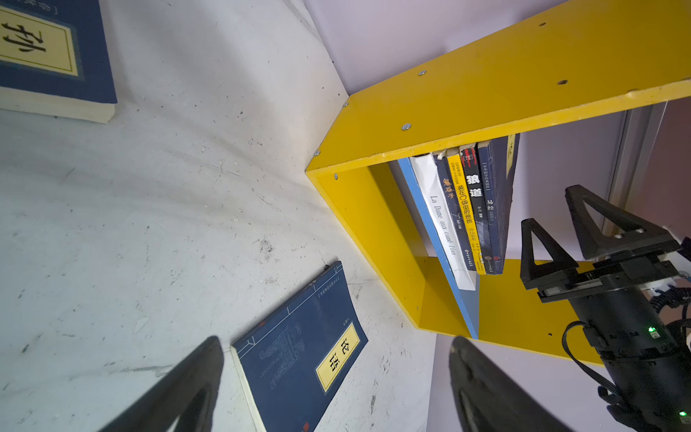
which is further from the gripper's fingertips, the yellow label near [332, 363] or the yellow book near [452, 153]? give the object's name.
the yellow label
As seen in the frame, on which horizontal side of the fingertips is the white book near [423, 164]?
right
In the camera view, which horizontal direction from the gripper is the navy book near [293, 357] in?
left
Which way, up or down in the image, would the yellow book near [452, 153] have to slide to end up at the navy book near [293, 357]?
down
